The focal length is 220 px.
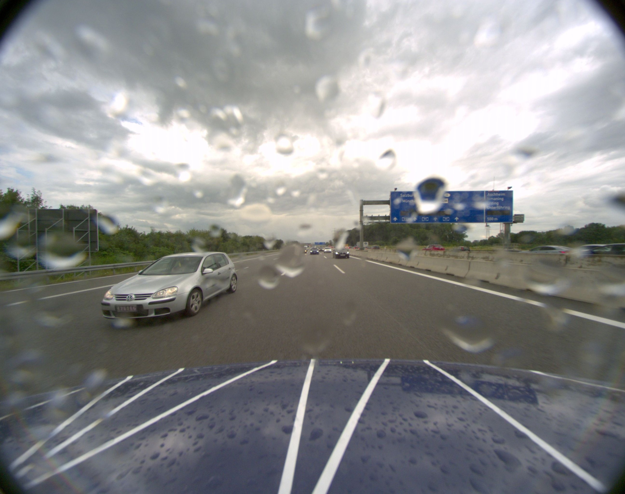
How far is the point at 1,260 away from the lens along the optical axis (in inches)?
732

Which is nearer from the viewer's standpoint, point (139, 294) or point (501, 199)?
point (139, 294)

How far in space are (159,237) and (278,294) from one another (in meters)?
42.1

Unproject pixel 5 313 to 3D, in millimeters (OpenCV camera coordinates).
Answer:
(-8978, 1854, 6395)

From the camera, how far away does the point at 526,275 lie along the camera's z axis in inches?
269

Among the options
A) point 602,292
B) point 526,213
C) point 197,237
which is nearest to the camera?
point 602,292

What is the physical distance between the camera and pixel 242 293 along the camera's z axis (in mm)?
8196

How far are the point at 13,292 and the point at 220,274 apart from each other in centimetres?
1119

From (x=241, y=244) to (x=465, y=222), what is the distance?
67272 millimetres

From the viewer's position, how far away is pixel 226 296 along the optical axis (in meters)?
7.81

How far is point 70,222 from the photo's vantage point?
50.9 feet

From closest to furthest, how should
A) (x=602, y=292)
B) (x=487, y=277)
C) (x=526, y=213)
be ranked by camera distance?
(x=602, y=292), (x=487, y=277), (x=526, y=213)

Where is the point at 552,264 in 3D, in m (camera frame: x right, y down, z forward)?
(10.96, 0.67, 10.06)

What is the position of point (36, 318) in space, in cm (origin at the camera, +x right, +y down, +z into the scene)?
(-741, 185, 585)

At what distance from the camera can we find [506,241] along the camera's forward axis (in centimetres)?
4065

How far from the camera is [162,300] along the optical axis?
4739 mm

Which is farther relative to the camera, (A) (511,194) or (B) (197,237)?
(B) (197,237)

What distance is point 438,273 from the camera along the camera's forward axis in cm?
1138

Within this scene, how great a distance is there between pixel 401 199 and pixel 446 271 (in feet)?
101

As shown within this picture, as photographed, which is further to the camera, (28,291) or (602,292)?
(28,291)

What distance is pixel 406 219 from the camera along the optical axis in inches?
1523

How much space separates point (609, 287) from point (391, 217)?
35.2m

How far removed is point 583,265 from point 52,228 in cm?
2915
